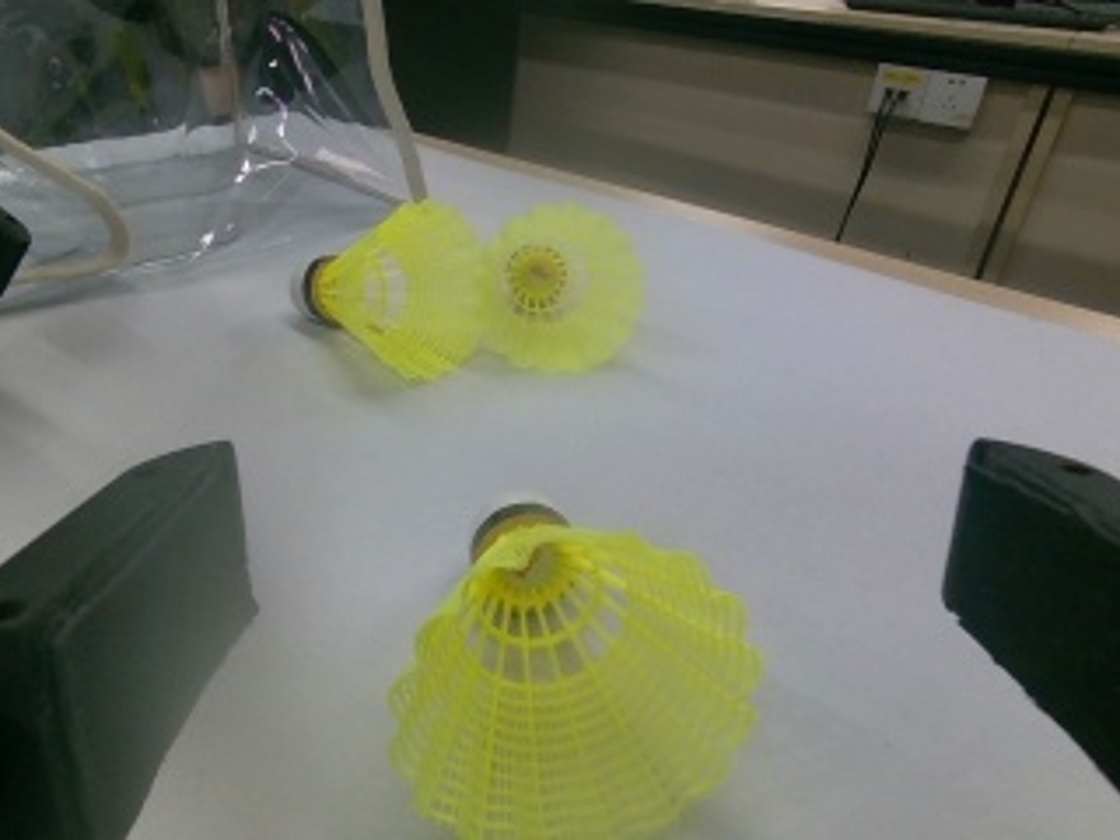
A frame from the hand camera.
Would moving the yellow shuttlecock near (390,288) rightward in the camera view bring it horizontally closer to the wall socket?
yes

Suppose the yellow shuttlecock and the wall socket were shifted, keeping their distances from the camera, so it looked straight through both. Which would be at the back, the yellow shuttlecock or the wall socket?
the wall socket

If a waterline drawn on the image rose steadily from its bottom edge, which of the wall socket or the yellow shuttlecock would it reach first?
the yellow shuttlecock

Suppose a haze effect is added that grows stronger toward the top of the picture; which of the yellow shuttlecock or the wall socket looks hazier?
the wall socket

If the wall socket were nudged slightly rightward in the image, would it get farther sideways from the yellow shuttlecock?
yes

